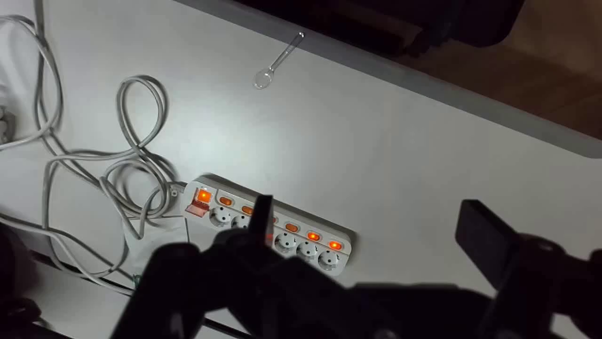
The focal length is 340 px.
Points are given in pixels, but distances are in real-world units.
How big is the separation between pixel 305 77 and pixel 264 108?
8.9cm

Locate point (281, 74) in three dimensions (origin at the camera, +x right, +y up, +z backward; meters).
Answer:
(-0.037, 0.167, -0.591)

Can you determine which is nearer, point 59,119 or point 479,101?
point 479,101

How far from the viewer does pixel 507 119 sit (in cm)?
58.8

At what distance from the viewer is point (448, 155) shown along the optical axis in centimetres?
60.0

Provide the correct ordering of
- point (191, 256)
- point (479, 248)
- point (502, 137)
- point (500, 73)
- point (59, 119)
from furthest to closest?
point (500, 73) → point (59, 119) → point (502, 137) → point (479, 248) → point (191, 256)

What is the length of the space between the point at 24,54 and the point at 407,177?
719 millimetres

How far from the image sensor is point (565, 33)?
4.644 feet

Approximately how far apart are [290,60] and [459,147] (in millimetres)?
326

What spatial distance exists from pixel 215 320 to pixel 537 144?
27.19 inches

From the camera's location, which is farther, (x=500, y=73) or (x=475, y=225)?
(x=500, y=73)

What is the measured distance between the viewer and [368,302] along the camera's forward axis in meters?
0.079

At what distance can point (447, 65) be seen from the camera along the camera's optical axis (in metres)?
1.488

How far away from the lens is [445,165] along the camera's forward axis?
0.604 meters

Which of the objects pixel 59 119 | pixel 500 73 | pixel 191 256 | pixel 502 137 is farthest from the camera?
pixel 500 73

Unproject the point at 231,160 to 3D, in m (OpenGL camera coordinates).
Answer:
(-0.132, 0.019, -0.633)

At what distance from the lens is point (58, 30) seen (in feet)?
1.982

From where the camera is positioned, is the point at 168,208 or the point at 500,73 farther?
the point at 500,73

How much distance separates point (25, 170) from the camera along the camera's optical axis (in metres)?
0.670

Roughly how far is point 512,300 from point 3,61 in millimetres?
835

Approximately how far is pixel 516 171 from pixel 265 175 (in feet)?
1.448

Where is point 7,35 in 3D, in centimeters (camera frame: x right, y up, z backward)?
(-52.3, 24.2, -61.3)

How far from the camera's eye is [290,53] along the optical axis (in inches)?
22.93
